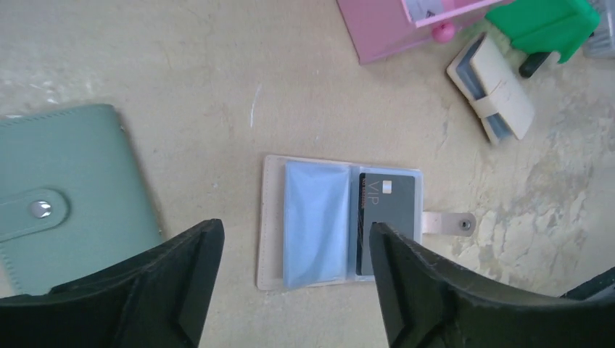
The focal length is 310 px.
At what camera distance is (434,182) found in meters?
0.32

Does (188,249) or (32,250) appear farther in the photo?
(32,250)

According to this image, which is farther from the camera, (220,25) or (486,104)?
(486,104)

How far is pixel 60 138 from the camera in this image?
0.589 feet

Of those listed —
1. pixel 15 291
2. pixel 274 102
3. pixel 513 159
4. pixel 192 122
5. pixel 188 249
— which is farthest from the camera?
pixel 513 159

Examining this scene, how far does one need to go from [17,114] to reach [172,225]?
11.4cm

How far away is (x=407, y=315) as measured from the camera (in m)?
0.10

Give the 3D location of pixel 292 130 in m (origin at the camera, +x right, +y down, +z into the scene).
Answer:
(-0.016, -0.037, 0.262)

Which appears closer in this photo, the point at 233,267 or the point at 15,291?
the point at 15,291

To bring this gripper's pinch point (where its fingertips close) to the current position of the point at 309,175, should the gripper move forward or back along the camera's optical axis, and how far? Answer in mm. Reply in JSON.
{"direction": "forward", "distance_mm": 103}

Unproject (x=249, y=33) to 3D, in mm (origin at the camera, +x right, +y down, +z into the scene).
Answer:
(-50, -114, 251)

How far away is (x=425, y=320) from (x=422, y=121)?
26.9cm

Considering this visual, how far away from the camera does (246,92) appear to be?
247 mm

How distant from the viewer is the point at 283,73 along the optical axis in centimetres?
26.1

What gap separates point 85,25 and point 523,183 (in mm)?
458

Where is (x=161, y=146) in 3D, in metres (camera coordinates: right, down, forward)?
(-0.107, -0.020, 0.221)

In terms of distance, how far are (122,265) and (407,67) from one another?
30.3 cm

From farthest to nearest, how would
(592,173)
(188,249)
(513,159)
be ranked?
(592,173) > (513,159) > (188,249)

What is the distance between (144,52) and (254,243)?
0.526 ft

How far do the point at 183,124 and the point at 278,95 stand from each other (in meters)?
0.08

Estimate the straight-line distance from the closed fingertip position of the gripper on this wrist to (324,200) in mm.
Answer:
109

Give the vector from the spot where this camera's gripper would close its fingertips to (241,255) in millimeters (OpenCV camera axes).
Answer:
(-47, 37, 92)

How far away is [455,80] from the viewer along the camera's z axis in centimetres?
32.3

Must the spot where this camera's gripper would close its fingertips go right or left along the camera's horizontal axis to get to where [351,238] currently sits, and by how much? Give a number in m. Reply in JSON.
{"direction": "right", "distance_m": 0.041}

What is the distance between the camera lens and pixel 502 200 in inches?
14.21

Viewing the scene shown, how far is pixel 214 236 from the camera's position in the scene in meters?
0.14

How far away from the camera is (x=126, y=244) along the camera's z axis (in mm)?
191
